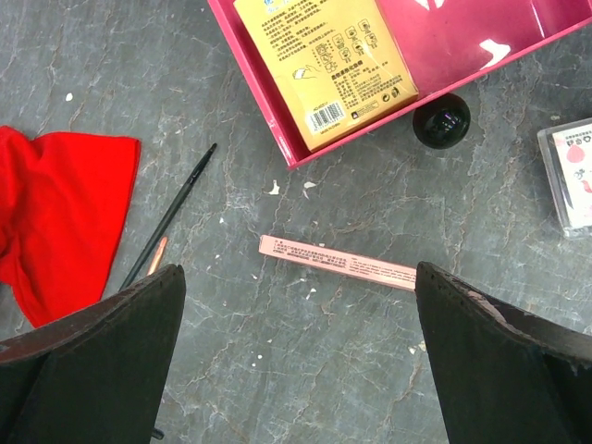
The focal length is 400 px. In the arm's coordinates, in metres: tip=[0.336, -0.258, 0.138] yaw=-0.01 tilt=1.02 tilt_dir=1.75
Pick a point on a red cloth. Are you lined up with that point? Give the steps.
Red cloth: at (21, 224)
Spot straight below the gripper: (348, 270)
Offset right in the picture ≈ -0.273 m
Offset up in the picture ≈ 0.039 m
Picture right, in the arm's axes = (cos(yaw), sin(yaw)) = (cos(-0.01), sin(-0.01)) = (1.000, -0.010)
Picture up, in the arm's axes = (-sin(yaw), cos(yaw)) = (0.010, 1.000)
Move = offset right × picture right + offset up × picture up = -0.273 × (1.000, -0.010) + 0.039 × (0.010, 1.000) = (-0.273, 0.042) m
Goal = tip + move = (0.336, -0.258) + (-0.273, 0.042) = (0.063, -0.216) m
Length of the move = √((-0.273)² + 0.042²) = 0.276 m
Lined up (within 0.02 m)? 0.276 ≥ 0.02, so no
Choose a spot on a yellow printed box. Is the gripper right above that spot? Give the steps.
Yellow printed box: at (323, 41)
Spot straight below the gripper: (348, 270)
Offset right in the picture ≈ -0.001 m
Offset up in the picture ≈ 0.119 m
Picture right, in the arm's axes = (cos(yaw), sin(yaw)) = (cos(-0.01), sin(-0.01)) = (1.000, -0.010)
Picture up, in the arm's axes = (-sin(yaw), cos(yaw)) = (0.010, 1.000)
Move = offset right × picture right + offset up × picture up = -0.001 × (1.000, -0.010) + 0.119 × (0.010, 1.000) = (0.000, 0.119) m
Goal = tip + move = (0.336, -0.258) + (0.000, 0.119) = (0.336, -0.139) m
Length of the move = √(0.000² + 0.119²) = 0.119 m
Lined up (within 0.02 m)? 0.119 ≥ 0.02, so no
